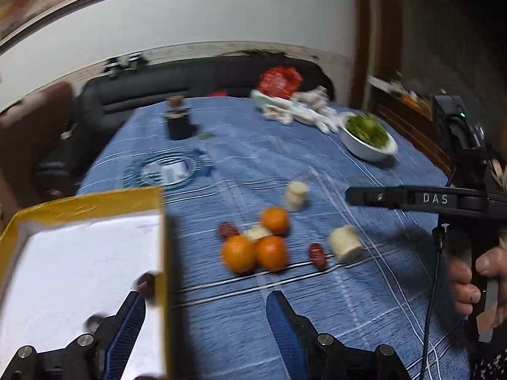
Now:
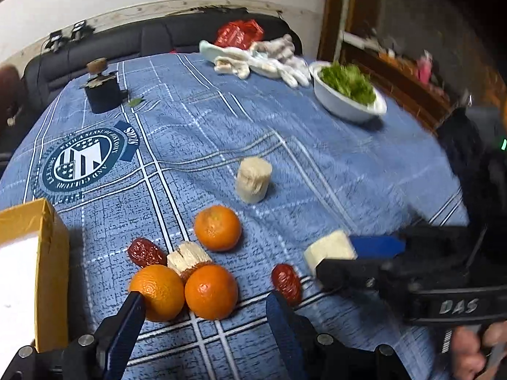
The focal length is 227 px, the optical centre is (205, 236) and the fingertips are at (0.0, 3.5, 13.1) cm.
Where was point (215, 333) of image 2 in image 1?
[271, 282]
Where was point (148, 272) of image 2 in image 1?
[236, 236]
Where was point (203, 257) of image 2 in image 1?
[267, 233]
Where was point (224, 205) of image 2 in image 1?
[277, 208]
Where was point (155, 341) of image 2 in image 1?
[231, 285]
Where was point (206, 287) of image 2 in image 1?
[271, 247]
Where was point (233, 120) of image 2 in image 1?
[281, 157]
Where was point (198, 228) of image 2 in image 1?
[262, 217]
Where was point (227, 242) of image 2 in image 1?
[281, 228]
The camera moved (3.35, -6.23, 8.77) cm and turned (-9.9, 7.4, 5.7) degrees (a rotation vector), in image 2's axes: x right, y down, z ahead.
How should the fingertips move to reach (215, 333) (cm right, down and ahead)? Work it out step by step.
Match in image 1: (271, 282)
Lens distortion: small
Without the rotation = (271, 282) rotated by (9.9, -7.4, -5.7) degrees = (241, 236)
Disparity in y = 236 - 333 = -97 px
Pixels from centre = 236 - 236 = 0 px
Depth = (focal length × move down - pixels from centre × move ahead) / disparity = (227 × (-6.23) - 0 × 8.77) / (-97) = (-1414.21 - 0) / (-97) = -1414.21 / (-97) = 14.6 cm
Right of the camera ≈ 0.7 cm
Down from the camera ≈ 6.7 cm
From the fingertips = (right, down, depth) - fingertips = (0.7, 6.7, 14.6) - (0.0, 3.5, 13.1) = (0.7, 3.2, 1.5) cm
Would the fingertips close on that exact spot? no
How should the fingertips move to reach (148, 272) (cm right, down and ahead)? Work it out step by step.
Match in image 1: (236, 236)
Lens distortion: small
Without the rotation = (236, 236) rotated by (9.9, -7.4, -5.7) degrees = (205, 195)
Disparity in y = 195 - 272 = -77 px
Pixels from centre = 195 - 236 = -41 px
Depth = (focal length × move down - pixels from centre × move ahead) / disparity = (227 × (-6.23) - (-41) × 8.77) / (-77) = (-1414.21 - (-359.57)) / (-77) = -1054.64 / (-77) = 13.7 cm
Right of the camera ≈ -3.5 cm
Down from the camera ≈ 2.3 cm
From the fingertips = (right, down, depth) - fingertips = (-3.5, 2.3, 13.7) - (0.0, 3.5, 13.1) = (-3.5, -1.2, 0.6) cm
Would the fingertips close on that exact spot? maybe
